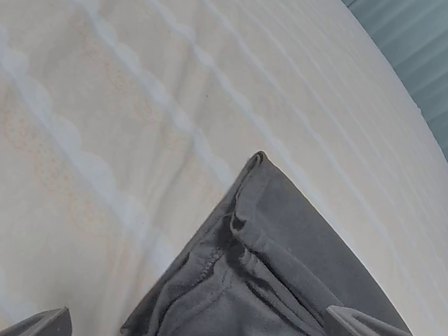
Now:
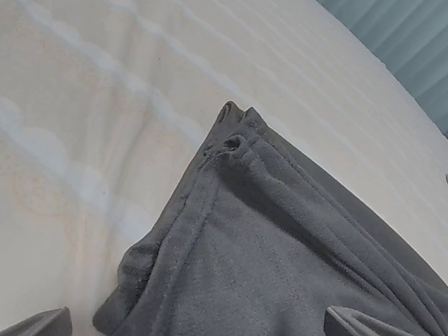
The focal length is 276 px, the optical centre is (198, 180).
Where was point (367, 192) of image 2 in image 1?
[366, 247]
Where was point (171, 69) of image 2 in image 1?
[215, 108]
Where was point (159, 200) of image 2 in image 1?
[184, 234]
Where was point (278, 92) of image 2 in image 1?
[307, 139]
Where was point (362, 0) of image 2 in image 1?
[412, 41]
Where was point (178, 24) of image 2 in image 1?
[230, 58]
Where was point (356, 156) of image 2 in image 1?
[365, 211]
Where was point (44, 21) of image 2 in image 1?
[109, 41]
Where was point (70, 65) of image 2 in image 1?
[128, 94]
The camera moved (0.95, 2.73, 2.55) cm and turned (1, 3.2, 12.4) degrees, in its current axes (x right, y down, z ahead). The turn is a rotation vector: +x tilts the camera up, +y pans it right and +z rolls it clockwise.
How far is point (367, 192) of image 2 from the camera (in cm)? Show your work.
In image 1: (366, 247)
Lens distortion: too large to triangulate
Depth by eye ≈ 25.6 cm
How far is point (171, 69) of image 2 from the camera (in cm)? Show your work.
In image 1: (215, 108)
Lens distortion: too large to triangulate
Depth by eye ≈ 19.7 cm
